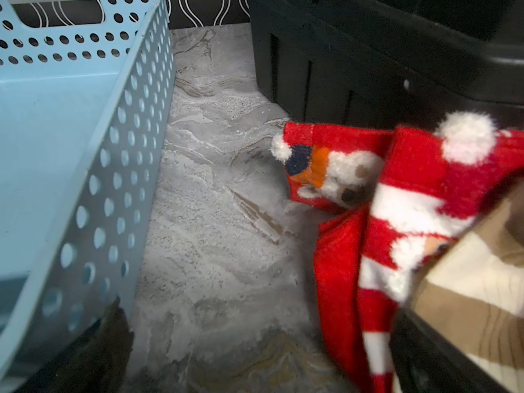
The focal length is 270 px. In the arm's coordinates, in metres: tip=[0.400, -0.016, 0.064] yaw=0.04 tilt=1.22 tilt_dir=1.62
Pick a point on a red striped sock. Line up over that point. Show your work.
Red striped sock: pixel (404, 209)
Spot straight below the gripper: (264, 359)
Gap right in the picture ~ 0.056 m
Gap up in the picture ~ 0.036 m
Picture right, in the arm's axes = (cos(yaw), sin(yaw)) = (cos(0.04), sin(0.04)) = (0.999, 0.040)
Picture up, in the arm's axes = (-sin(yaw), cos(yaw)) = (-0.040, 0.999)
Move = gap right * picture right + gap up * picture up = 0.056 * (0.999, 0.040) + 0.036 * (-0.040, 0.999) = (0.055, 0.038) m
New position = tip + move = (0.400, -0.016) + (0.055, 0.038) = (0.455, 0.022) m
Length of the move = sqrt(0.055**2 + 0.038**2) = 0.067 m
Already lined up (within 0.02 m)? 0.067 >= 0.02, so no
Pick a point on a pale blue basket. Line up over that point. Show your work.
Pale blue basket: pixel (2, 150)
Spot straight below the gripper: (264, 359)
Gap right in the picture ~ -0.218 m
Gap up in the picture ~ 0.138 m
Picture right, in the arm's axes = (cos(yaw), sin(yaw)) = (cos(0.04), sin(0.04)) = (0.999, 0.040)
Picture up, in the arm's axes = (-sin(yaw), cos(yaw)) = (-0.040, 0.999)
Move = gap right * picture right + gap up * picture up = -0.218 * (0.999, 0.040) + 0.138 * (-0.040, 0.999) = (-0.223, 0.129) m
New position = tip + move = (0.400, -0.016) + (-0.223, 0.129) = (0.177, 0.113) m
Length of the move = sqrt((-0.223)**2 + 0.129**2) = 0.258 m
Already lined up (within 0.02 m)? 0.258 >= 0.02, so no
